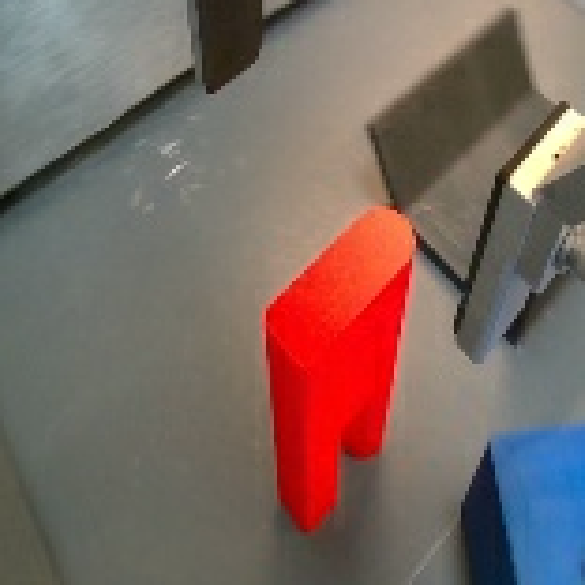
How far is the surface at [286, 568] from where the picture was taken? about 23.7 cm
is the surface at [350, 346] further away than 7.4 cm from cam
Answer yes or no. yes
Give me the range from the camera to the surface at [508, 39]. about 33.9 cm
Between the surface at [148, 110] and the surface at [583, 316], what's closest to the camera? the surface at [583, 316]
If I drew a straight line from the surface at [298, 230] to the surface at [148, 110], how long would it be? about 11.8 cm
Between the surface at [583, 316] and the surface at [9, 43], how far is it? about 32.0 cm
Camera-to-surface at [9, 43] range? about 32.0 cm
